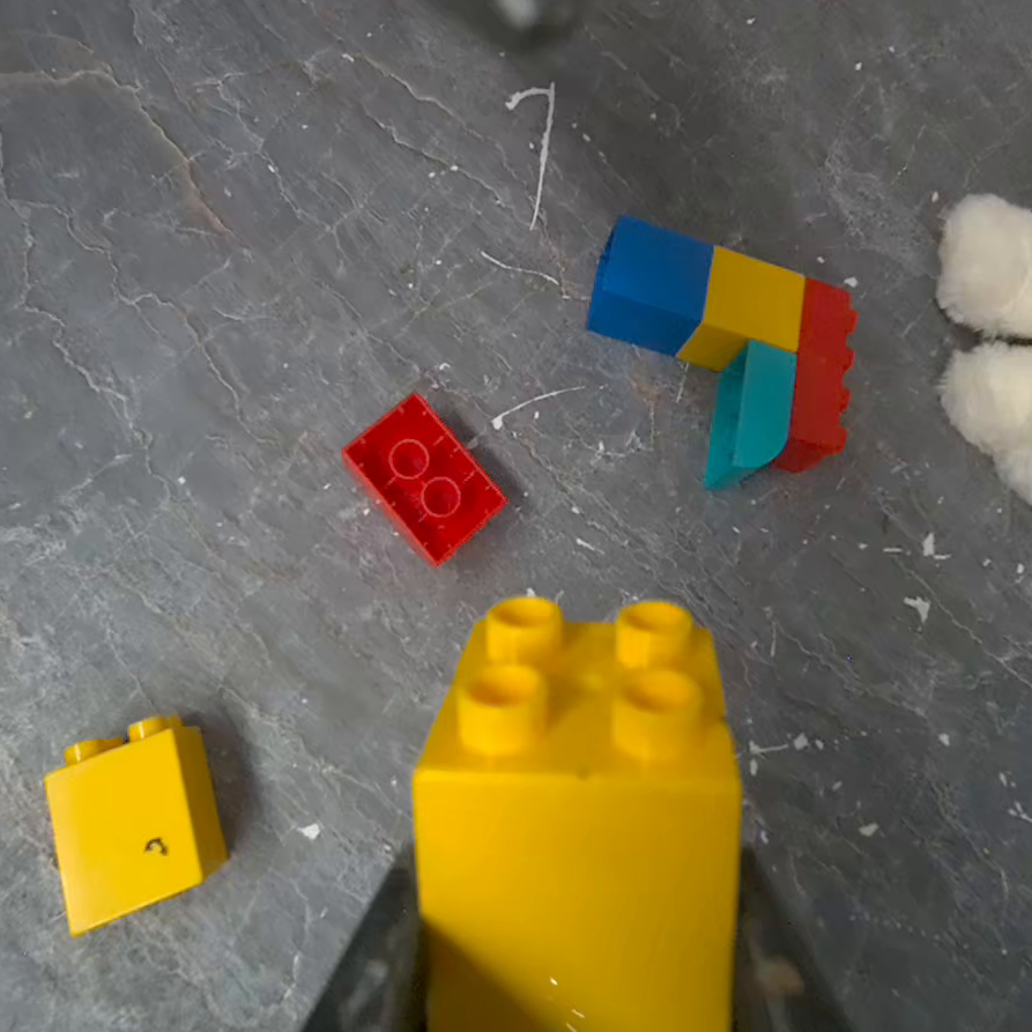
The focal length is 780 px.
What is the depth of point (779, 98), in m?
0.36
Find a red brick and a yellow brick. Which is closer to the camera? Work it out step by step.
Red brick: pixel (425, 479), depth ~ 26.1 cm
Yellow brick: pixel (577, 852), depth ~ 7.0 cm
Compare the depths: 7.0 < 26.1
Answer: yellow brick
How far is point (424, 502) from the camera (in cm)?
25.3
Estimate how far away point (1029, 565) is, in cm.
32.0
